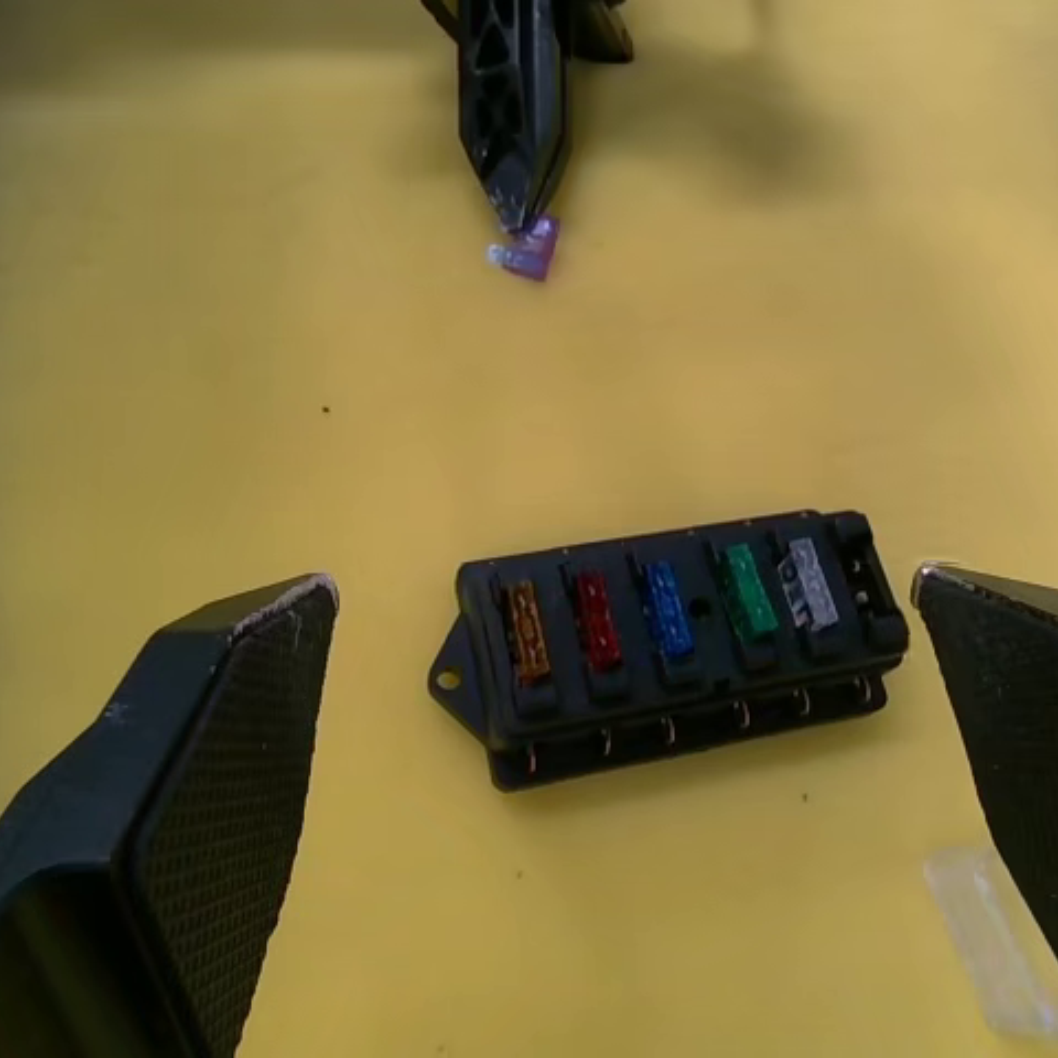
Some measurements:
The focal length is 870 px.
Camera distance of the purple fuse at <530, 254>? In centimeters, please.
23.8
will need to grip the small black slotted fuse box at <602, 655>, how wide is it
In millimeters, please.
46
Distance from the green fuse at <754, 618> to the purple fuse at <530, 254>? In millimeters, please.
123
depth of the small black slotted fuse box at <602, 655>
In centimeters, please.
16.5
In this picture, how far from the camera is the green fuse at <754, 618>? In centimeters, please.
17.1
